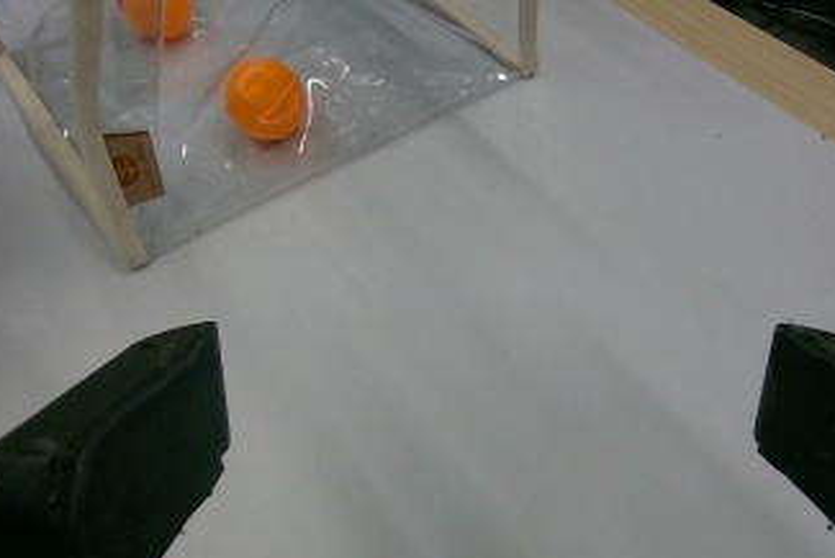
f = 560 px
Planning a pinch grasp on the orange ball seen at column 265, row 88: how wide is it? It measures about 0.04 m.
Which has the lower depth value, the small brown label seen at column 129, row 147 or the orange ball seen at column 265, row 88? The small brown label is nearer the lens.
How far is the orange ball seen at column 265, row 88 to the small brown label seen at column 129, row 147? Estimated: 0.08 m.
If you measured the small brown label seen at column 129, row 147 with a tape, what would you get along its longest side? Roughly 0.03 m at its longest.
